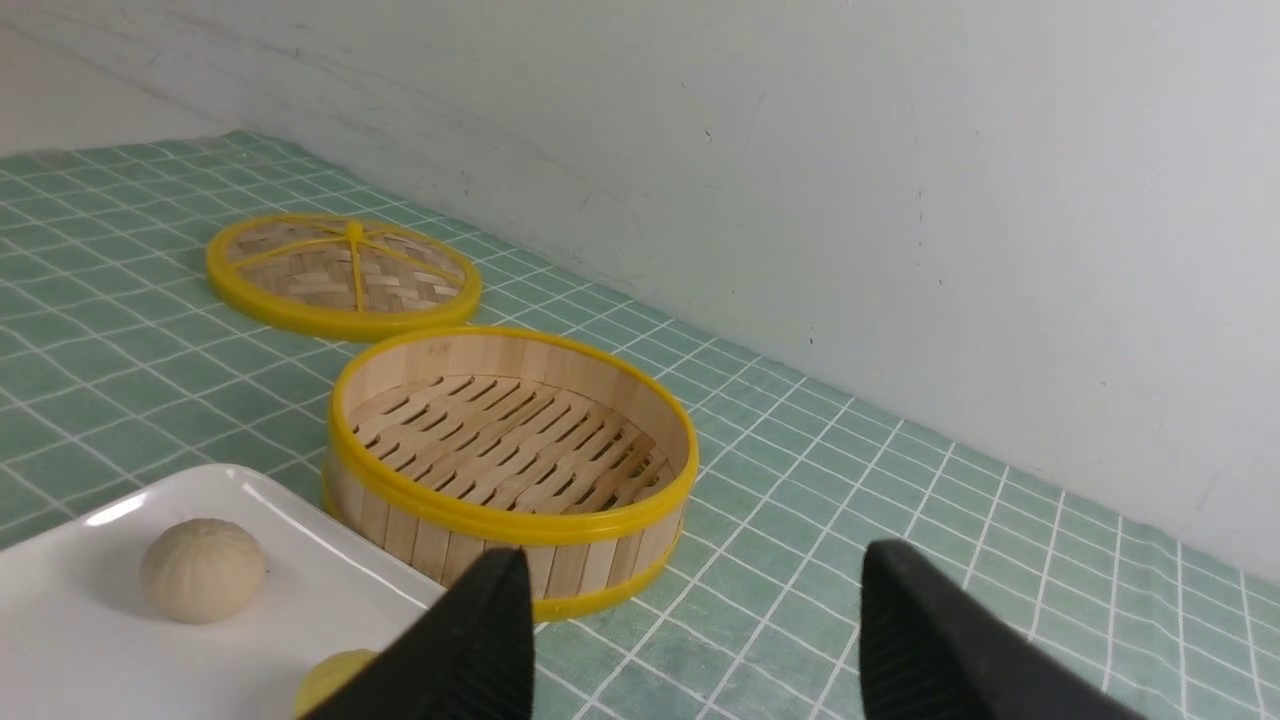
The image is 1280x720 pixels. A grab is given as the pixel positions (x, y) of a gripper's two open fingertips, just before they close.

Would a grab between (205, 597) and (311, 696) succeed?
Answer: No

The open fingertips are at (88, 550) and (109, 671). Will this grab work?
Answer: No

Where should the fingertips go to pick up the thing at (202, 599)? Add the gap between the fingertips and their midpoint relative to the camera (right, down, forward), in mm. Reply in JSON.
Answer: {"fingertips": [[118, 621], [290, 558]], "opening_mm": 80, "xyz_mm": [-214, 101, 434]}

